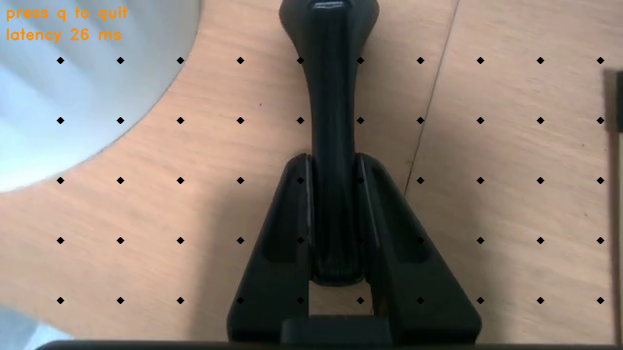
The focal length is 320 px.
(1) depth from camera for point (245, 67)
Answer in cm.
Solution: roughly 17.1cm
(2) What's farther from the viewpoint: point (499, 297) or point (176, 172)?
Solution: point (176, 172)
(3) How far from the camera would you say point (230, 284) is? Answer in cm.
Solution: roughly 13.7cm
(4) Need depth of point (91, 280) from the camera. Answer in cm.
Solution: roughly 13.7cm
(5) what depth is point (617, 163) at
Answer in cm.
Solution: roughly 14.1cm
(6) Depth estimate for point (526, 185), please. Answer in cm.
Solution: roughly 14.6cm
